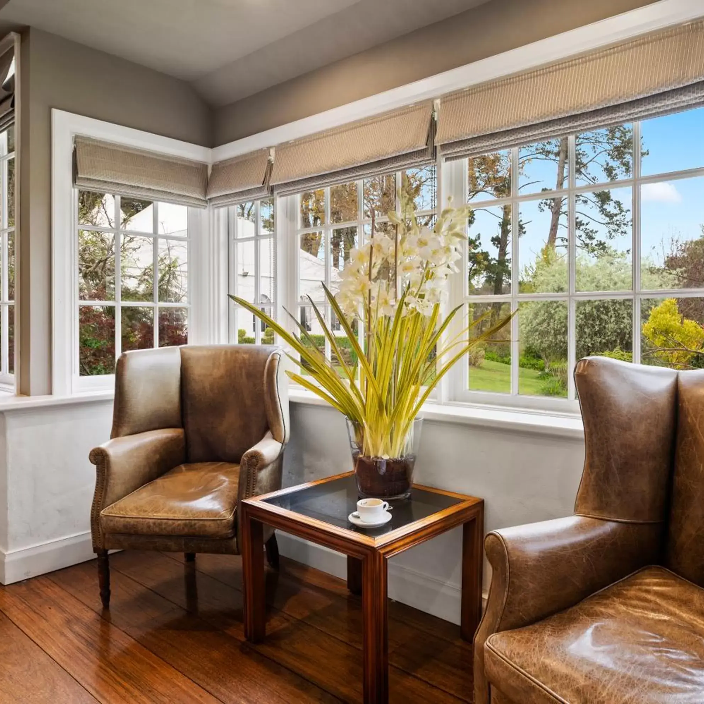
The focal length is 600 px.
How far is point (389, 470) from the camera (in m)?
2.051
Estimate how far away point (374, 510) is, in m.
1.811
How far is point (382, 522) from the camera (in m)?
1.812
